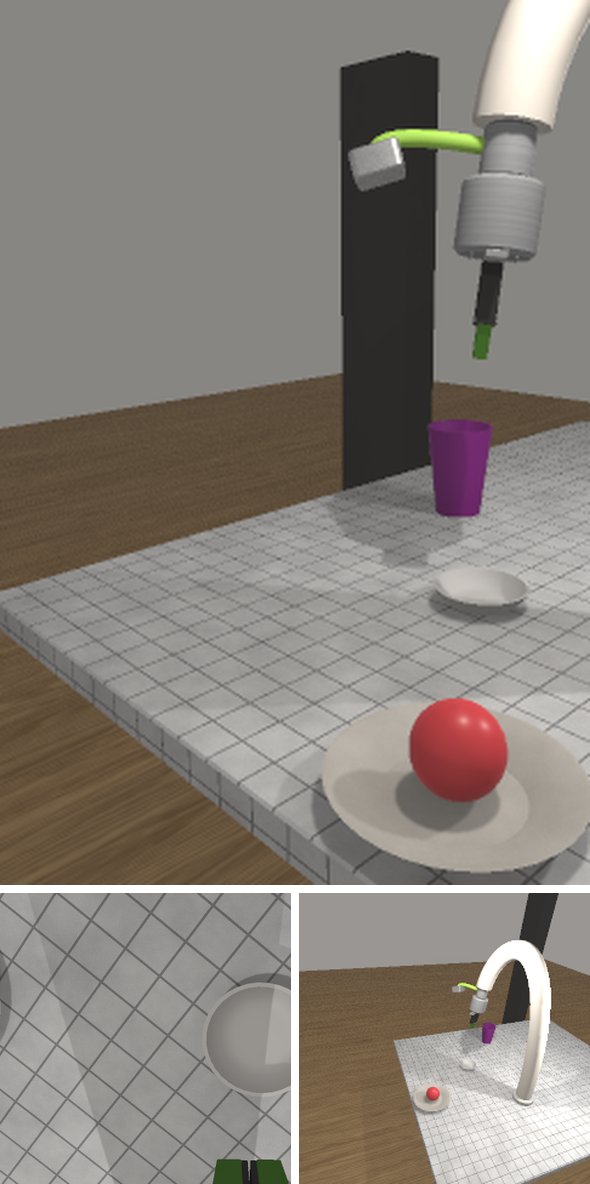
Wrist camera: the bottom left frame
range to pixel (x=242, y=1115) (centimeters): 39.1
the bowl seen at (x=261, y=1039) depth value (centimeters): 36.7
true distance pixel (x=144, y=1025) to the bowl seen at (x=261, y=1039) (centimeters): 9.2
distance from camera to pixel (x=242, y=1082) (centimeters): 36.9
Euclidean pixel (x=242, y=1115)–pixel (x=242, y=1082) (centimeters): 3.6
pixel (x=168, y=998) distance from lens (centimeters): 38.4
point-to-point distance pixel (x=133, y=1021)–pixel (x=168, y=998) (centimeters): 3.4
